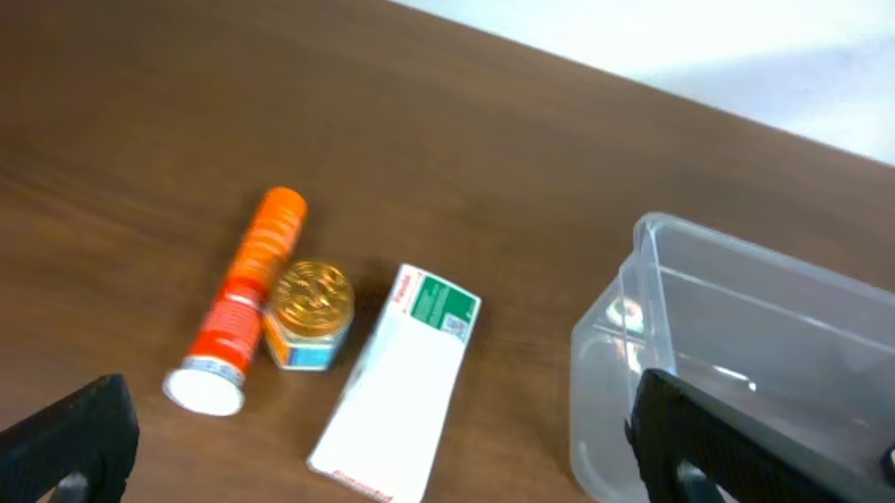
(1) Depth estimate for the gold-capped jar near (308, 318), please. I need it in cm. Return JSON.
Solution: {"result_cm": 24.4}
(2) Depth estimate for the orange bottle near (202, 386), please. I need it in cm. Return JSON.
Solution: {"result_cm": 23.7}
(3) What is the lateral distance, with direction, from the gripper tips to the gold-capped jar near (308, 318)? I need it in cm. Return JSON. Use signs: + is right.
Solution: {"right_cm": -3.8}
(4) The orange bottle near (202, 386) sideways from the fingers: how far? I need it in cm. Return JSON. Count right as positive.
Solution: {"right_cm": -8.6}
